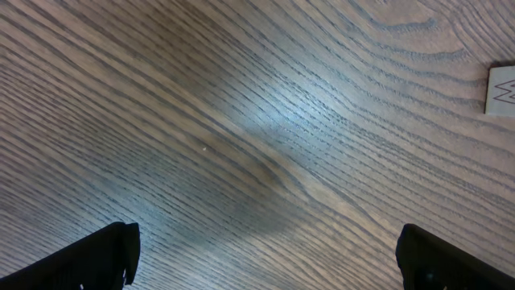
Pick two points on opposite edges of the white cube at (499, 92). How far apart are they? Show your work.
Physical span ≈ 3.1 cm
Endpoints: (499, 67), (499, 115)
Apparent span = 115 - 67 = 48 px
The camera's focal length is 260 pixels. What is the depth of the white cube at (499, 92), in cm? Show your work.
Distance = focal length * physical span / apparent span = 260 * 3.1 / 48 = 16.8 cm
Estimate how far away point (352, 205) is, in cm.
17.6
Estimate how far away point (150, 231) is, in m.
0.161
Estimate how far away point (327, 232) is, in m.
0.177
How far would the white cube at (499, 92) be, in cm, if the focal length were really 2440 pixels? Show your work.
Distance = focal length * physical span / apparent span = 2440 * 3.1 / 48 = 157.6 cm
